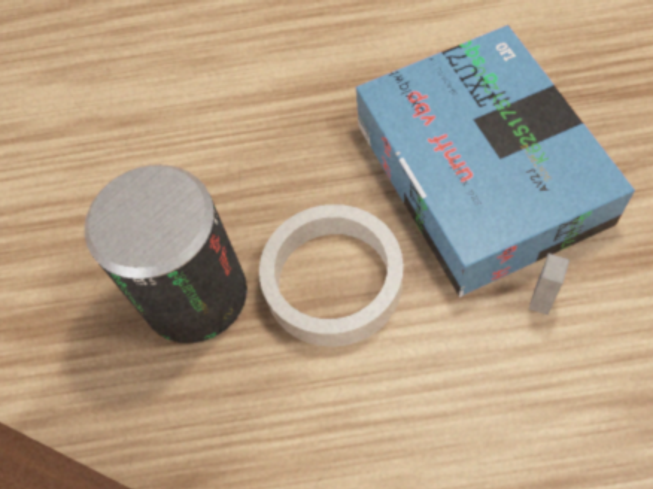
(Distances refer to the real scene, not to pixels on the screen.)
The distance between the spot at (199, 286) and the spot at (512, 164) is 0.219 m.
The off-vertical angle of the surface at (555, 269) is 89 deg.
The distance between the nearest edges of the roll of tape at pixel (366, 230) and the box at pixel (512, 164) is 0.024 m.
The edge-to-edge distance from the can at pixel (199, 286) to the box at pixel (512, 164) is 0.125 m.
